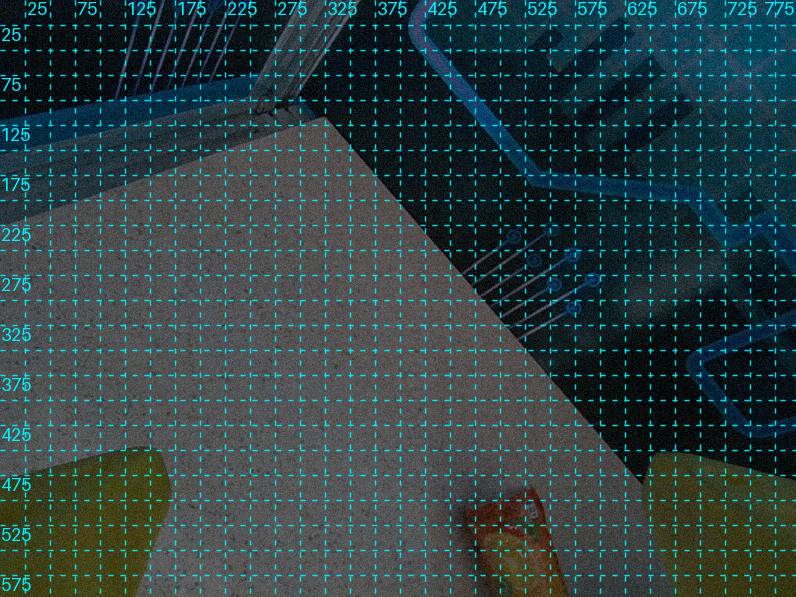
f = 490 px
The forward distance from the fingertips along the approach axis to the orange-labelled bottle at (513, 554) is 18 cm.
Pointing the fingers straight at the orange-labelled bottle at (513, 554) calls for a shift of 9 cm to the right and 28 cm down.
